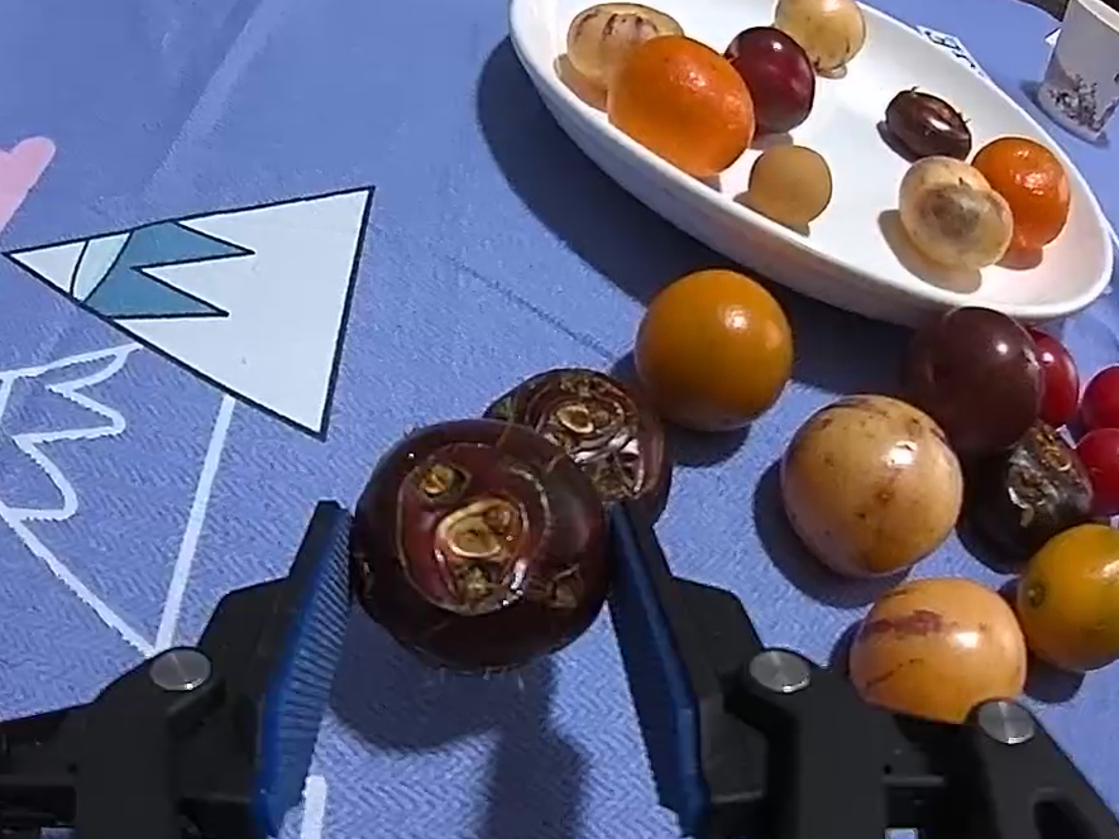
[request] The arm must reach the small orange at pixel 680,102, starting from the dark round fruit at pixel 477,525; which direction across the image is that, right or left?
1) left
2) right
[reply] 2
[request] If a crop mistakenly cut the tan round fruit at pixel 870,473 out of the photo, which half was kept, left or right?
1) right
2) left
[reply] 2
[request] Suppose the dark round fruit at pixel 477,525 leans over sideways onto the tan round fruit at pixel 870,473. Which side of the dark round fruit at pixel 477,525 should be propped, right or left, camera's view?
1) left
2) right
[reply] 2
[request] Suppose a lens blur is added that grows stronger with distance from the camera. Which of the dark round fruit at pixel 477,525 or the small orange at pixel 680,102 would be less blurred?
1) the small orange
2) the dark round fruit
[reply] 2
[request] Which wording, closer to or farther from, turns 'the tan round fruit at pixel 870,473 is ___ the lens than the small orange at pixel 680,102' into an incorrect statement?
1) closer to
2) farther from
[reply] 2
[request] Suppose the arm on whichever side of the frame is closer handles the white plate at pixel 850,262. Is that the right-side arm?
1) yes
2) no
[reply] 1
